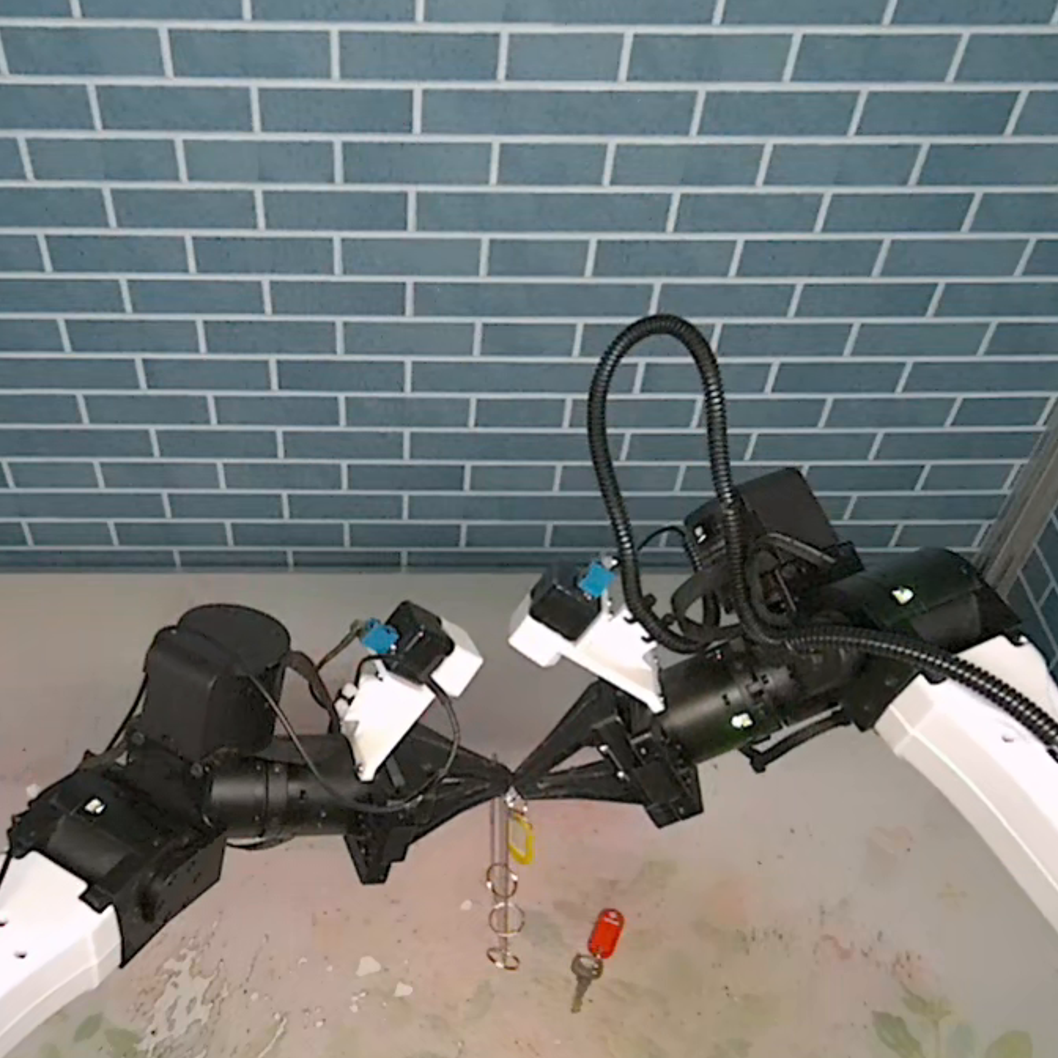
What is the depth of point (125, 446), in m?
1.14
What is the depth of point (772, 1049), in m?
0.91
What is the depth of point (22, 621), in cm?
121.4
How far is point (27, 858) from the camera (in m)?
0.53
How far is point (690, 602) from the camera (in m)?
0.62
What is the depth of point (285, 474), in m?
1.17
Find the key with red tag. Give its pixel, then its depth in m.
(603, 939), 0.965 m
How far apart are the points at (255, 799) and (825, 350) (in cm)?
75.0
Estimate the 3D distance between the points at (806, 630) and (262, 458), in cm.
72.3
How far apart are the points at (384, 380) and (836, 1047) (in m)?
0.69
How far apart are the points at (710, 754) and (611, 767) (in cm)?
5.7
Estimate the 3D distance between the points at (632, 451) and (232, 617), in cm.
66.8
